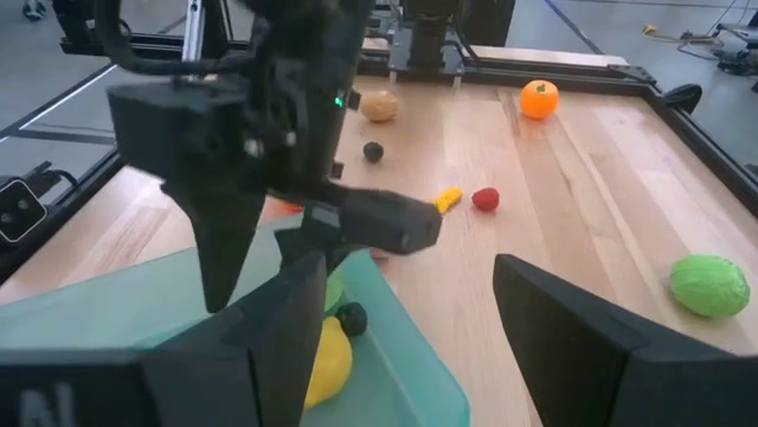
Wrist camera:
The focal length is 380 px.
Distance and direction, both horizontal and vertical, from the gripper's aim to the green ball at pixel (708, 284)?
Answer: 25.3cm right, 10.5cm down
